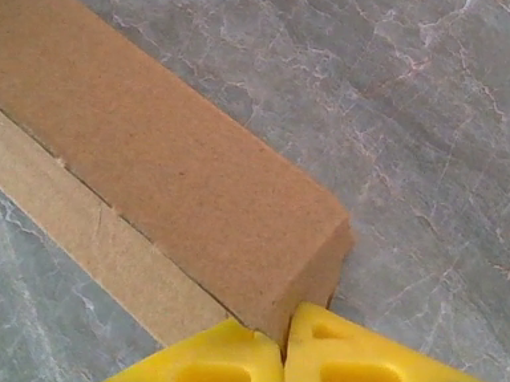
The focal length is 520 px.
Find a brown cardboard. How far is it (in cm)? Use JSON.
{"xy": [238, 218], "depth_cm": 9.1}
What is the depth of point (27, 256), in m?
0.250
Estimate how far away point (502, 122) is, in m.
0.259
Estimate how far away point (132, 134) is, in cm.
10.0
